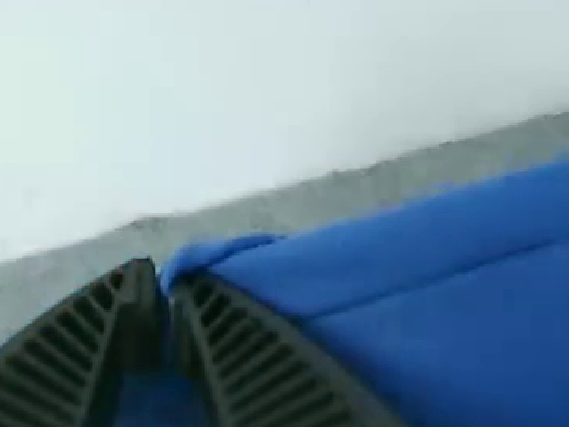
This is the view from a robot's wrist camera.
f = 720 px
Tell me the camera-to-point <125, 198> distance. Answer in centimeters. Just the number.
45.4
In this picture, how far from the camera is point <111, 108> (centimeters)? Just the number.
42.4
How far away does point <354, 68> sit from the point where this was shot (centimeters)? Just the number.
43.0
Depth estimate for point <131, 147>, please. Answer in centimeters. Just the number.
44.0
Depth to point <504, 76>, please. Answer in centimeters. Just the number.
43.9
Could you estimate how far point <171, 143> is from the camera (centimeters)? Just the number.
44.2
